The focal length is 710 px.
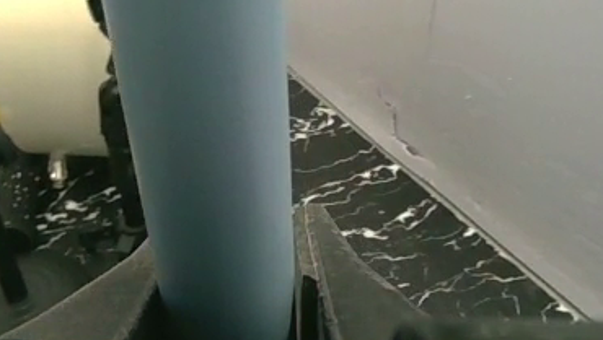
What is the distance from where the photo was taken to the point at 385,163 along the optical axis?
2.249 ft

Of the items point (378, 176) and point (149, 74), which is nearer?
point (149, 74)

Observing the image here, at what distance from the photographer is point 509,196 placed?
0.591 m

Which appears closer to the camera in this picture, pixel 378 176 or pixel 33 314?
pixel 33 314

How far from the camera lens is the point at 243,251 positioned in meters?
0.087

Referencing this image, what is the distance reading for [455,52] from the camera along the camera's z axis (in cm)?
60.1

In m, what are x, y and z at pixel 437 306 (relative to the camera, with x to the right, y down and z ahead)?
(0.103, 0.103, 0.544)

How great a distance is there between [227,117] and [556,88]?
0.487 meters

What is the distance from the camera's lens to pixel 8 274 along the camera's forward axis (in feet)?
1.667

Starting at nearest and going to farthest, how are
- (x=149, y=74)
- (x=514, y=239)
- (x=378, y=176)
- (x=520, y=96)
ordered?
(x=149, y=74), (x=520, y=96), (x=514, y=239), (x=378, y=176)

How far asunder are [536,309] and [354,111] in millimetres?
289

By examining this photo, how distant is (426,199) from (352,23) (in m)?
0.201

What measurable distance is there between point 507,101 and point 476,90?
0.112 feet

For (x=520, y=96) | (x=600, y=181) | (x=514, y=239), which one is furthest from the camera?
(x=514, y=239)

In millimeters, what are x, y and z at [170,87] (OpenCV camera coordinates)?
(-13, -9, 72)

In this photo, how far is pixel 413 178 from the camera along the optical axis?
0.668 m

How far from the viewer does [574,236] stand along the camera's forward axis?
1.782 ft

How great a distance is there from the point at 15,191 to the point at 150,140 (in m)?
0.581

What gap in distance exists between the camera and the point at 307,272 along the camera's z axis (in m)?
0.106

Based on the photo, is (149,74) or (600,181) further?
(600,181)

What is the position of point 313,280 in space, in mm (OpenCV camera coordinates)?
(2, 16, 103)

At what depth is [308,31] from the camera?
797 millimetres

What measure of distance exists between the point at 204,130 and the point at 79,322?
0.028 metres
